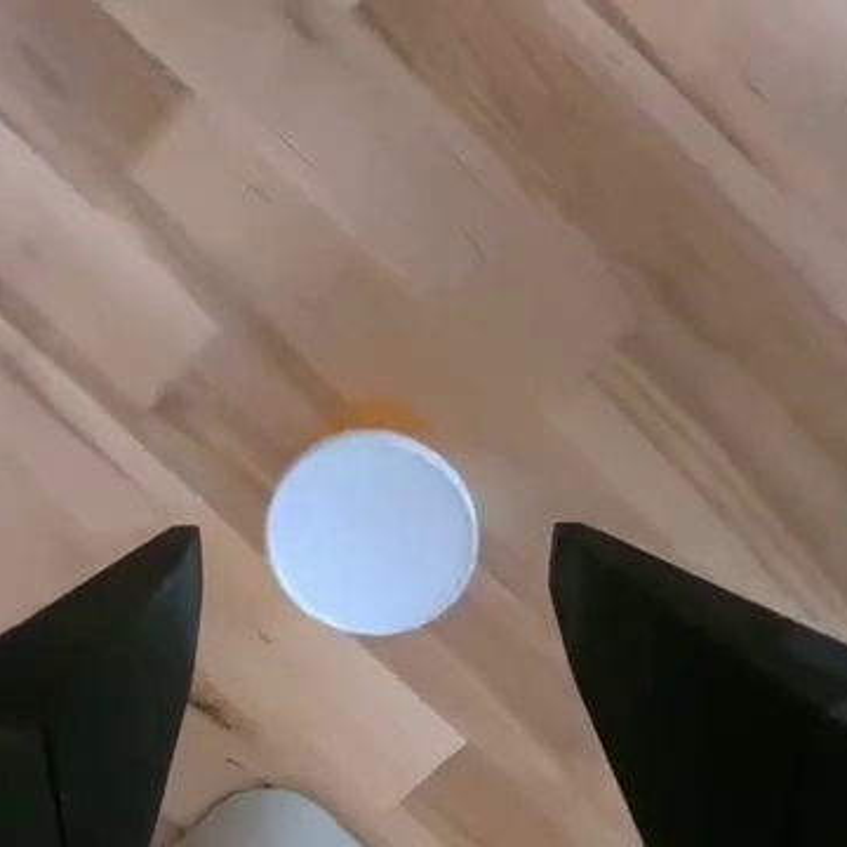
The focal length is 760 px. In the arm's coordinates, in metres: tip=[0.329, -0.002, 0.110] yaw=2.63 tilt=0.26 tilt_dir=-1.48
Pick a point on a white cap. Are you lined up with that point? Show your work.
White cap: pixel (370, 509)
Going straight down, the gripper lands at: (399, 485)
Error right in the picture ≈ -0.006 m
Error up in the picture ≈ -0.004 m
Picture right, in the arm's axes = (cos(yaw), sin(yaw)) = (cos(2.63), sin(2.63)) = (-0.872, 0.490)
Picture up, in the arm's axes = (-sin(yaw), cos(yaw)) = (-0.490, -0.872)
Move = error right × picture right + error up × picture up = -0.006 × (-0.872, 0.490) + (-0.004) × (-0.490, -0.872) = (0.007, 0.001) m
New position = tip + move = (0.329, -0.002) + (0.007, 0.001) = (0.336, -0.001) m
Length of the move = √(0.007² + 0.001²) = 0.007 m
Lined up (within 0.02 m)? 0.007 < 0.02, so yes
